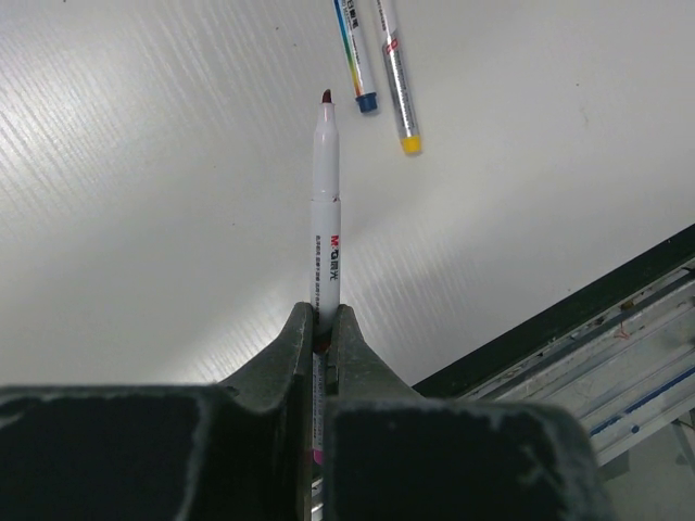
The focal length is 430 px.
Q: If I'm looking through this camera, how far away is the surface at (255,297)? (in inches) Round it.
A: 9 in.
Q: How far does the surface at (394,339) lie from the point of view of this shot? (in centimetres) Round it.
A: 24 cm.
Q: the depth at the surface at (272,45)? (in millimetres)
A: 201 mm.
